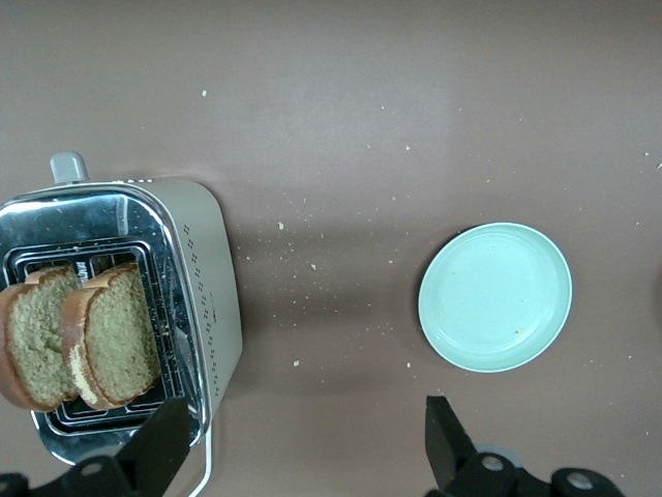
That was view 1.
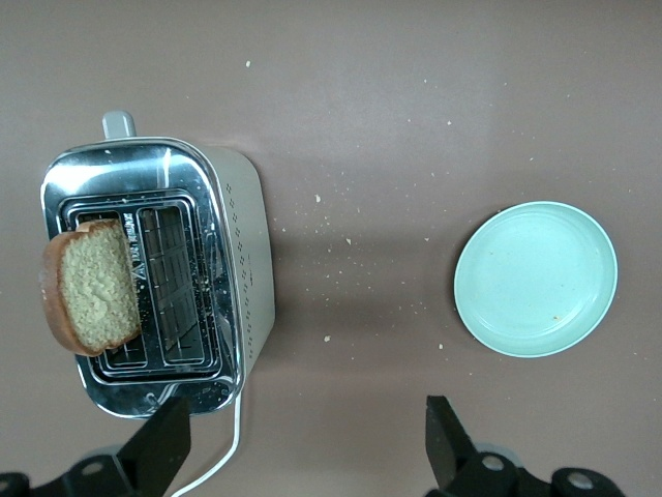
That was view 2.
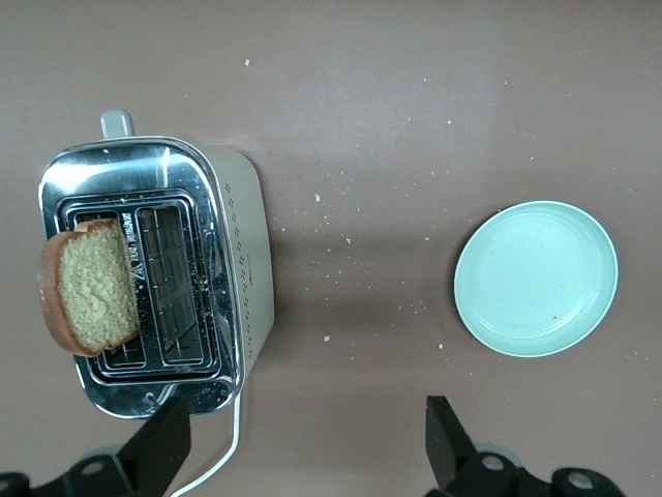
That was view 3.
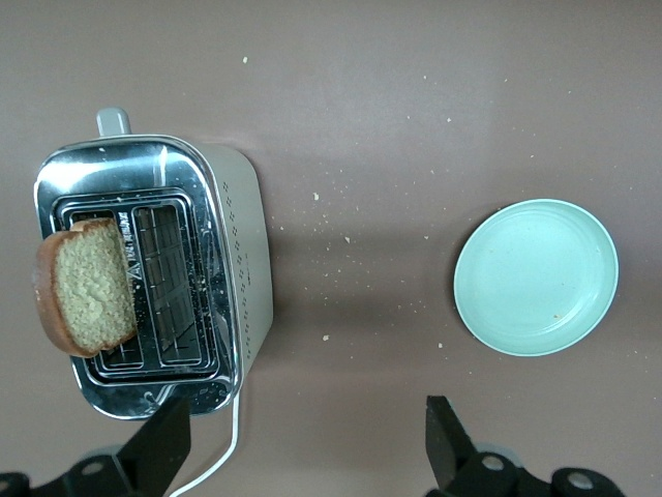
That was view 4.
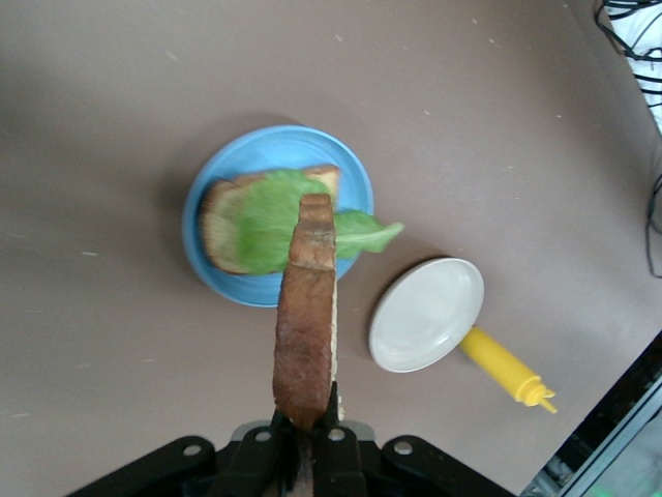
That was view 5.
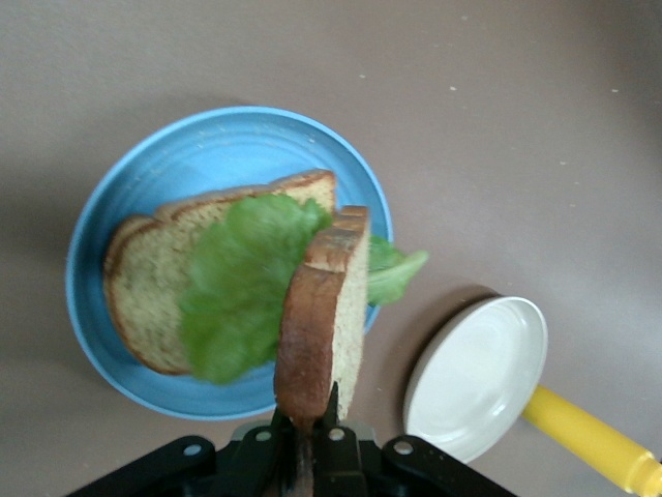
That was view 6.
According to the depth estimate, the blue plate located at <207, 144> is 8.8 inches from the camera.
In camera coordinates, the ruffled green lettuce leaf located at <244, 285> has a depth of 7.6 inches.
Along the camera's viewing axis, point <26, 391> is 8.9 inches out.
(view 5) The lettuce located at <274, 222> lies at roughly 15.6 inches from the camera.
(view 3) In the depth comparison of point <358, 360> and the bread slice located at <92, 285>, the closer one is the bread slice located at <92, 285>.
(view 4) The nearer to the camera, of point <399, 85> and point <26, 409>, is point <399, 85>.
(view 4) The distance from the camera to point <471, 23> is 17.7 inches.
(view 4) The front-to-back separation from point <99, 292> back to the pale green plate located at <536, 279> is 7.1 inches.
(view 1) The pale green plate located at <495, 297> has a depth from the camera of 20.6 inches.
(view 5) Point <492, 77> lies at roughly 18.8 inches from the camera.
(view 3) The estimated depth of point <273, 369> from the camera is 21.5 inches.
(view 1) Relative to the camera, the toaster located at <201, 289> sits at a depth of 14.3 inches.
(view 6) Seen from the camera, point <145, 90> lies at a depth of 8.3 inches.
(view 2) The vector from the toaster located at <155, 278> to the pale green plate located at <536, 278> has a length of 17.4 inches.
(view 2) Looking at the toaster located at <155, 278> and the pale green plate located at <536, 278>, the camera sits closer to the toaster.
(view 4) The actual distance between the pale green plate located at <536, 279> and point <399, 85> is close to 11.5 inches.
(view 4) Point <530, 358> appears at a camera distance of 20.9 inches.
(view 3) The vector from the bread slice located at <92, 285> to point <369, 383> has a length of 14.4 inches.
